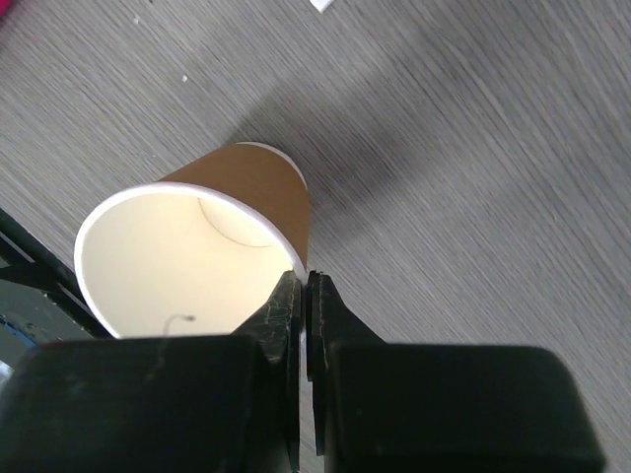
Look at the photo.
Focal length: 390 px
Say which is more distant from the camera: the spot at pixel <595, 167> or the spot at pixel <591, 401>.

The spot at pixel <591, 401>.

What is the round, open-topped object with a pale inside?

A paper cup

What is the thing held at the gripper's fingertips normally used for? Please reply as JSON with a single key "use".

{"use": "holding drinks"}

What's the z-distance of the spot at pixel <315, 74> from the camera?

7.3 inches.

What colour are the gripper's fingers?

Black

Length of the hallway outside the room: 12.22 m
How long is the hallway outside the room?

The hallway outside the room is 12.22 m long.

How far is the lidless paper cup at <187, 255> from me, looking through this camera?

7.5 inches.

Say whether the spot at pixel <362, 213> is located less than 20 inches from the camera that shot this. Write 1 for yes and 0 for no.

1

